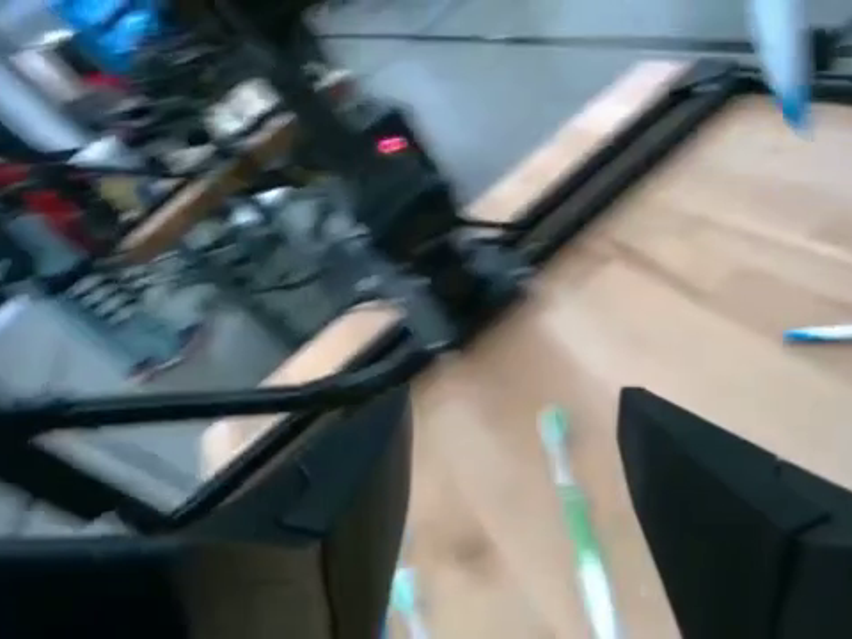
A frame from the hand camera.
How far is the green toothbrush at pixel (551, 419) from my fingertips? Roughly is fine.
~34 centimetres.
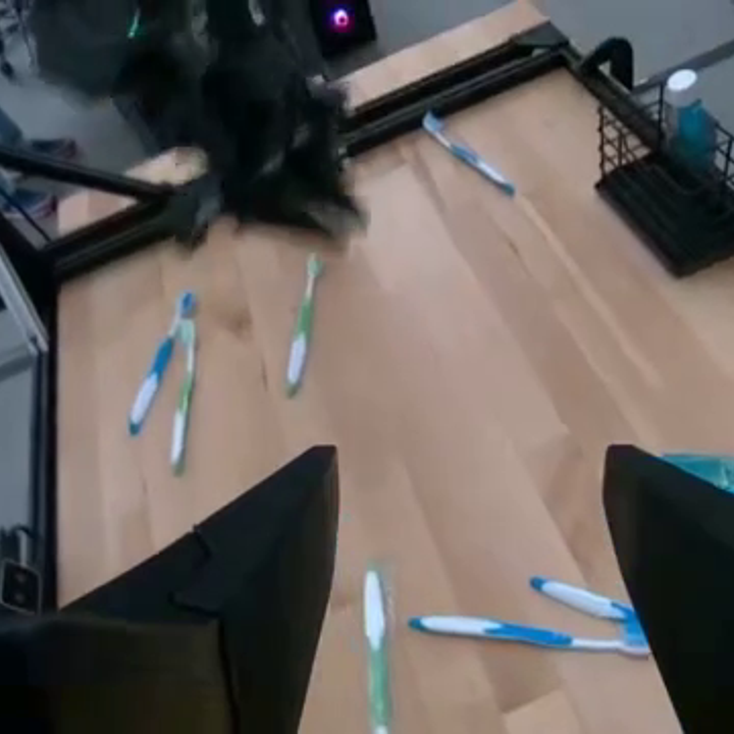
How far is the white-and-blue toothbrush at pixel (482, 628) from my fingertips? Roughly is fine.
~41 centimetres.
